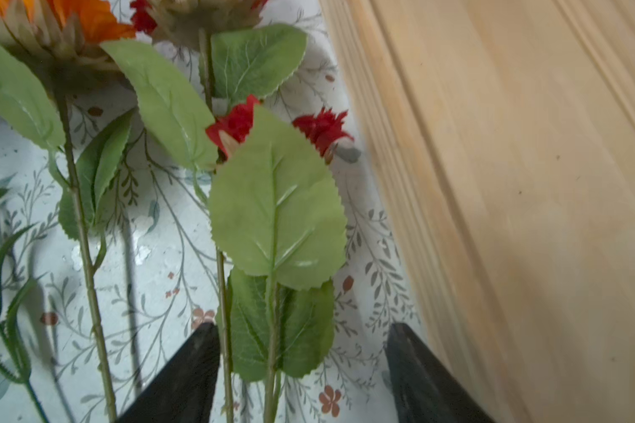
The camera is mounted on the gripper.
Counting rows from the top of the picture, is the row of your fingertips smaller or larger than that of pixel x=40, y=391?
smaller
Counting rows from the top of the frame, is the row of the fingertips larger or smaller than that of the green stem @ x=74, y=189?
larger
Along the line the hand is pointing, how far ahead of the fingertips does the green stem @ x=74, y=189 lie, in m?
0.082m
